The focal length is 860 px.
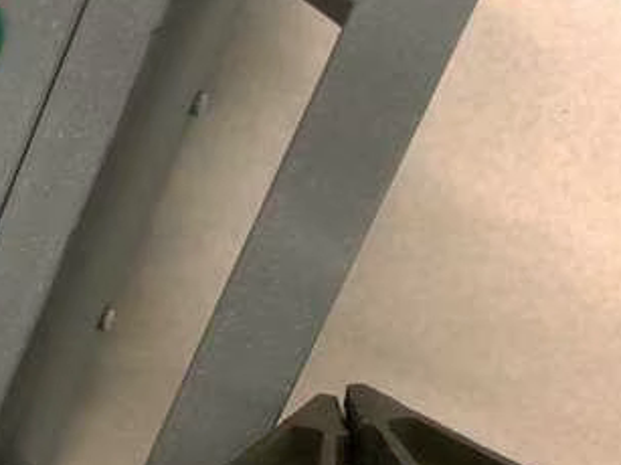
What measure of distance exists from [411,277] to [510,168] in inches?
1.34

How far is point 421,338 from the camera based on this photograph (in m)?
0.205

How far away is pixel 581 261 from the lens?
203 millimetres

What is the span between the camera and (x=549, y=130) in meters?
0.200

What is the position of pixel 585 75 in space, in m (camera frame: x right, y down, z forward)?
(0.063, -0.036, 0.199)

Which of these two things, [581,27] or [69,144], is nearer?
[69,144]

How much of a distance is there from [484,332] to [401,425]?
0.092 metres

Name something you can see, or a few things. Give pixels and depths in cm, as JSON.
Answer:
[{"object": "grey handle", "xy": [318, 215], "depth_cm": 12.6}]

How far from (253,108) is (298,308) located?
0.082 m

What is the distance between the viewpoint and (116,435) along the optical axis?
0.681ft

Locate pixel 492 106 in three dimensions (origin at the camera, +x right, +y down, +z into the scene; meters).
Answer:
(0.042, -0.029, 0.199)

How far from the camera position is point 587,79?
19.9cm

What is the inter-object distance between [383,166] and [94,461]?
0.123 m

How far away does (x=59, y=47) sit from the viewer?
118 mm

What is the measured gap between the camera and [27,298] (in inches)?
4.82

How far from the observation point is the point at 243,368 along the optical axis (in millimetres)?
128

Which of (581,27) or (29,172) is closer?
(29,172)

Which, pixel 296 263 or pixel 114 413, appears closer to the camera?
pixel 296 263
